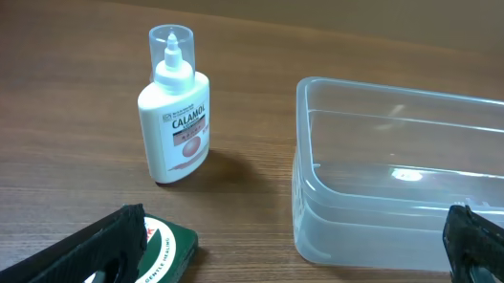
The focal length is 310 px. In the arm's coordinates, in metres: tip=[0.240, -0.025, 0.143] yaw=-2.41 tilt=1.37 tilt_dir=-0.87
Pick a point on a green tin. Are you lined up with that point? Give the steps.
Green tin: at (170, 247)
Going straight down, the gripper lands: below the picture
Error right in the picture ≈ -0.064 m
Error up in the picture ≈ 0.055 m
Picture right, in the arm's axes = (cos(yaw), sin(yaw)) = (cos(-2.41), sin(-2.41)) = (-0.744, -0.668)
Picture up, in the arm's axes = (-sin(yaw), cos(yaw)) = (0.668, -0.744)
Move = error right × picture right + error up × picture up = -0.064 × (-0.744, -0.668) + 0.055 × (0.668, -0.744) = (0.084, 0.002) m
Target = tip + move = (0.240, -0.025) + (0.084, 0.002) = (0.324, -0.023) m
Length of the move = √(0.084² + 0.002²) = 0.084 m
Lined up (within 0.02 m)? 0.084 ≥ 0.02, so no
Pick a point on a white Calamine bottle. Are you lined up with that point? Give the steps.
White Calamine bottle: at (177, 125)
Going straight down, the gripper lands: below the picture
Error right in the picture ≈ -0.079 m
Error up in the picture ≈ 0.129 m
Picture right, in the arm's axes = (cos(yaw), sin(yaw)) = (cos(-2.41), sin(-2.41)) = (-0.744, -0.668)
Picture up, in the arm's axes = (-sin(yaw), cos(yaw)) = (0.668, -0.744)
Move = error right × picture right + error up × picture up = -0.079 × (-0.744, -0.668) + 0.129 × (0.668, -0.744) = (0.145, -0.043) m
Target = tip + move = (0.240, -0.025) + (0.145, -0.043) = (0.385, -0.068) m
Length of the move = √(0.145² + (-0.043)²) = 0.151 m
Lined up (within 0.02 m)? 0.151 ≥ 0.02, so no
